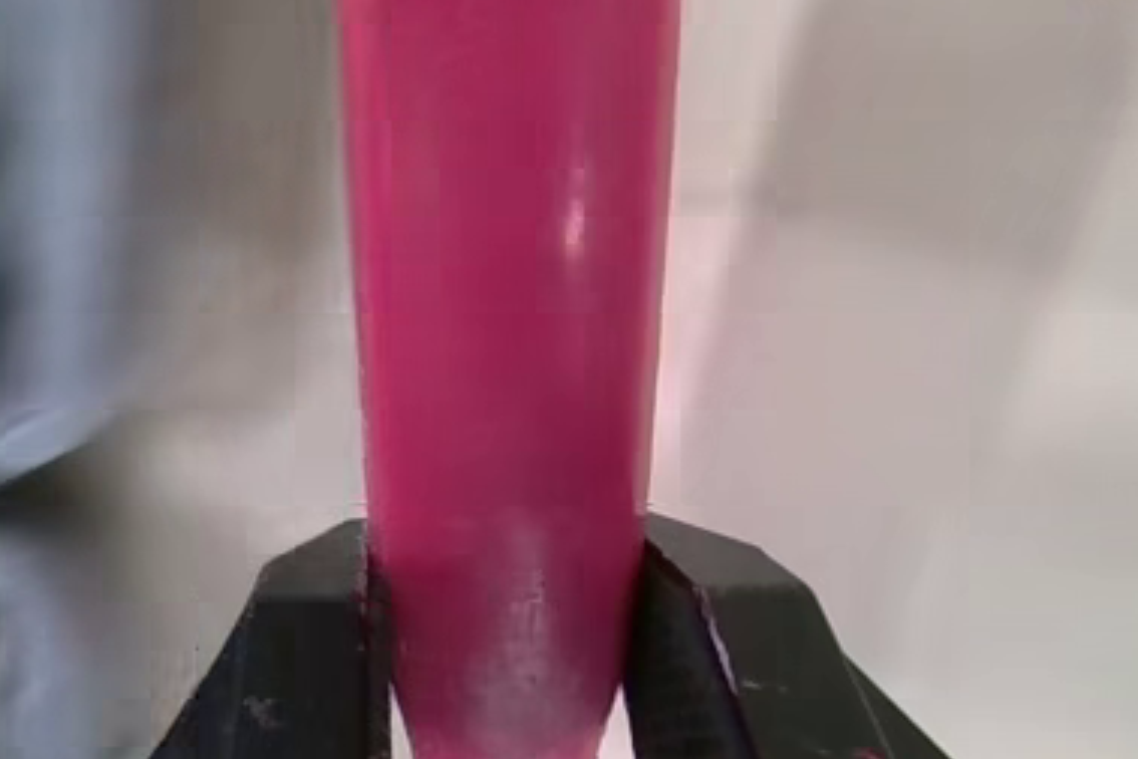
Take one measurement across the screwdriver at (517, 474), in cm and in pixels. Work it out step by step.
Physical size: about 2.0 cm
Edge pixels: (368, 466), (645, 481)
Apparent size = sqrt((645 - 368)^2 + (481 - 466)^2) = 277 px
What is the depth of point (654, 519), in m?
0.101
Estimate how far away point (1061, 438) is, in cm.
10.0
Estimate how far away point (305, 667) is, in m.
0.073
